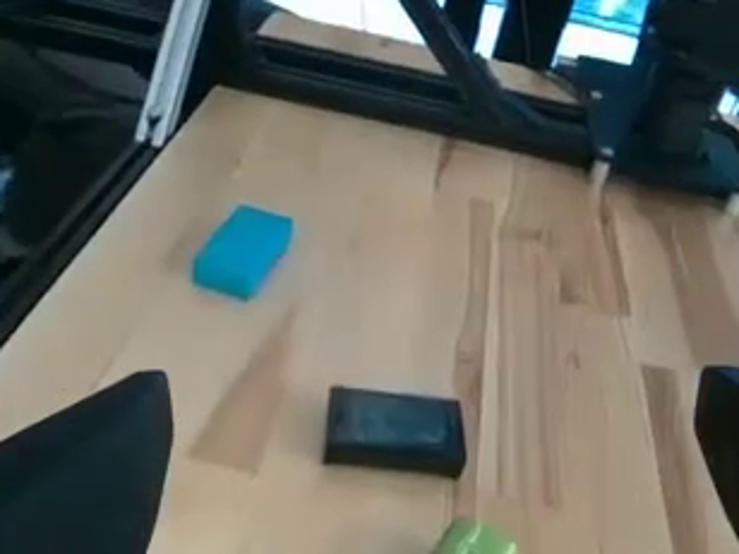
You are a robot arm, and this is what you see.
Where along the depth axis is the spot at (567, 15), counting from the camera, in centimeters? Leave out the unit.
=> 93.0
the depth at the spot at (305, 471), in centimeters? Leave out the unit.
=> 33.9
Need to know if the spot at (145, 32) is further from the camera than the spot at (349, 420). (yes/no)
=> Yes.
what depth is the spot at (231, 157) at
In centimeters, please. Leave out the unit.
=> 53.6
Seen from the camera, which is farther off, the spot at (560, 509) or the spot at (238, 44)?
=> spot at (238, 44)
The spot at (238, 44) from the spot at (305, 471), distance, in centimeters? Leave out the unit.
=> 37.9
